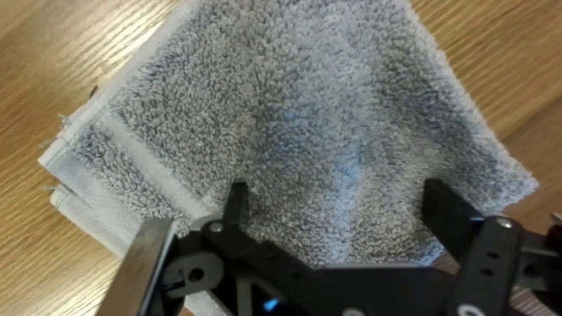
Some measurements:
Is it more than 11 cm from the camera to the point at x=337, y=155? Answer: Yes
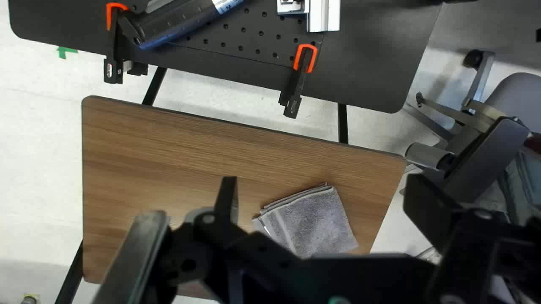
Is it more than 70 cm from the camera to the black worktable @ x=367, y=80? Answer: No
